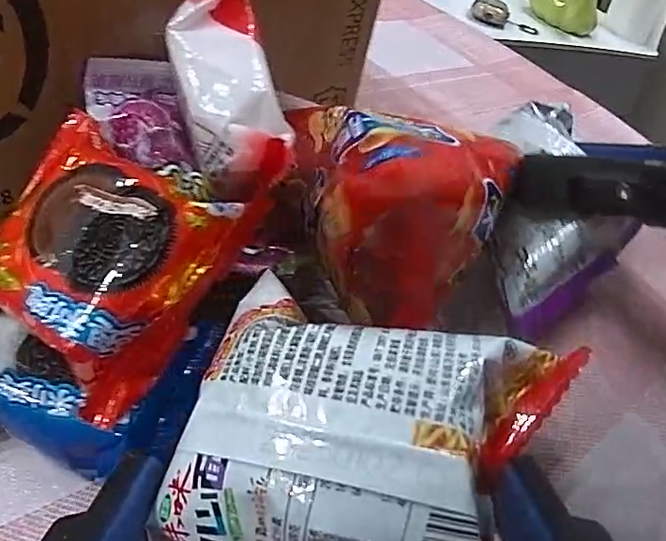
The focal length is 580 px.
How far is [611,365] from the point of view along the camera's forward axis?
26.0cm

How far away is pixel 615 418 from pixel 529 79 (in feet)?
1.187

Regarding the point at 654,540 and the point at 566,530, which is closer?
the point at 566,530

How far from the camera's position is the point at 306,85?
30.2 cm

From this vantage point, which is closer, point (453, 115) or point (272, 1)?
point (272, 1)

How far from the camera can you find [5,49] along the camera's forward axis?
18.9 centimetres

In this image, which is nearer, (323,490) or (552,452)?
(323,490)

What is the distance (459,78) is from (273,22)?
0.253 m

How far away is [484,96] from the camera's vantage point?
452 mm

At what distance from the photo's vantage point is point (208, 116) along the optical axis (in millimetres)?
171

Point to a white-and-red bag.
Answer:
(218, 87)

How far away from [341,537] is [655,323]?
255 mm

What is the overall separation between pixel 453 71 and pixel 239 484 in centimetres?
44.0

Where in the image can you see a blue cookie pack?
(35, 397)

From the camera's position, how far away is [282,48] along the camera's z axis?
10.74 inches

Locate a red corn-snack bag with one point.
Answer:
(401, 190)

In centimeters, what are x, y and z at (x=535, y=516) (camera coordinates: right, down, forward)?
(3.8, 4.6, 9.7)

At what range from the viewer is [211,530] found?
11.4cm

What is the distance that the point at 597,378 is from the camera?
25.3cm

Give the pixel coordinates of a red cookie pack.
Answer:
(110,256)

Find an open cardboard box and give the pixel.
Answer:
[119, 31]

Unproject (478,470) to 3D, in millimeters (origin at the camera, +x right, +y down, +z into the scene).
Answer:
(31, 42, 114)
